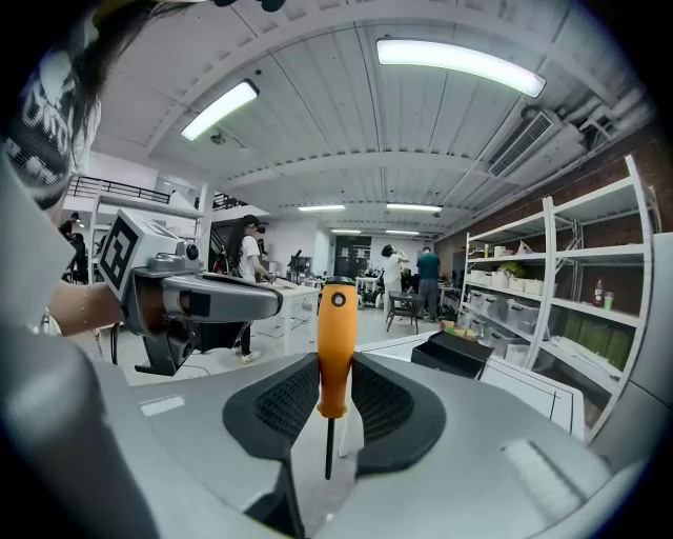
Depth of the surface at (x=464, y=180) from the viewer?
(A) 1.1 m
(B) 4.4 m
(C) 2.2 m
(C)
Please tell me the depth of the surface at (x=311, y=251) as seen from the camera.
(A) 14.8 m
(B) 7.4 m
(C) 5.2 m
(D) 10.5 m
(C)
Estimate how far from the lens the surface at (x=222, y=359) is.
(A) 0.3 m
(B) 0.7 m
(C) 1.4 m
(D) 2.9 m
(C)
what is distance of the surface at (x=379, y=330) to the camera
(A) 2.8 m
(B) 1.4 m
(A)
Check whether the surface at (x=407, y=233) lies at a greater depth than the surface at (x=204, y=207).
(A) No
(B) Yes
(B)
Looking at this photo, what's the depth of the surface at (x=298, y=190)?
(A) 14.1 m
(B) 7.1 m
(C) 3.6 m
(C)
